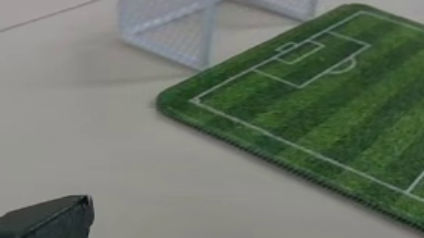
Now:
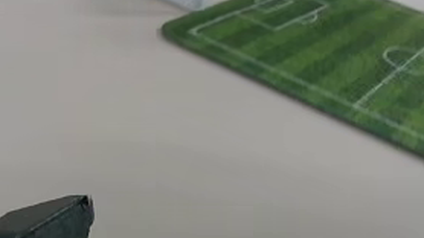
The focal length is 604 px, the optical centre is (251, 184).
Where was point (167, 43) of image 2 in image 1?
[162, 119]
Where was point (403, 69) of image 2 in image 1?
out of view
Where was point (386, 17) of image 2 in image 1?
out of view
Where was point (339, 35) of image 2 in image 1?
[383, 87]
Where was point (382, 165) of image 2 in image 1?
out of view
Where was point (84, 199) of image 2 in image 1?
on the gripper
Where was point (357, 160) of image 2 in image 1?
out of view
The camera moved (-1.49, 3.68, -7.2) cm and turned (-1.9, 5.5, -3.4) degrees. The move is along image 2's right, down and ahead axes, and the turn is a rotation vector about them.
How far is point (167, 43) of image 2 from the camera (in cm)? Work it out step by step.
In image 1: (162, 119)
Lens distortion: small
Corrected for the turn = (162, 119) rotated by (1.9, -5.5, 3.4) degrees = (106, 90)
Disparity in x = 106 - 167 = -61 px
Pixels from centre = 106 - 251 = -145 px
Depth = (focal length · move right - pixels from centre · move ahead) / disparity = (604 · (-1.49) - (-145) · (-7.2)) / (-61) = (-899.96 - 1044) / (-61) = -1943.96 / (-61) = 31.9 cm
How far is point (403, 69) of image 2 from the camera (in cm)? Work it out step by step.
In image 1: out of view, so can't triangulate
Depth by eye ≈ 34.3 cm
